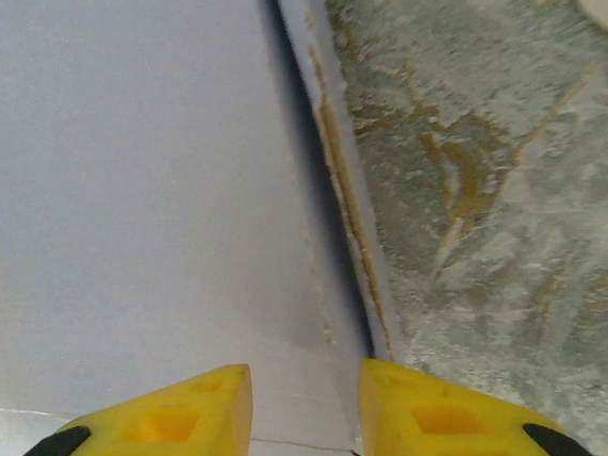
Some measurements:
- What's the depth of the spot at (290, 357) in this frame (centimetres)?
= 15.4
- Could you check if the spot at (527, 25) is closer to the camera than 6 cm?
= no
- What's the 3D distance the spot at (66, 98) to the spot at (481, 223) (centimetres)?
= 14.0
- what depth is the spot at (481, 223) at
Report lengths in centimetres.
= 12.1
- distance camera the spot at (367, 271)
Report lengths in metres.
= 0.138
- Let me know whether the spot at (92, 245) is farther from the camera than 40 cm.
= no
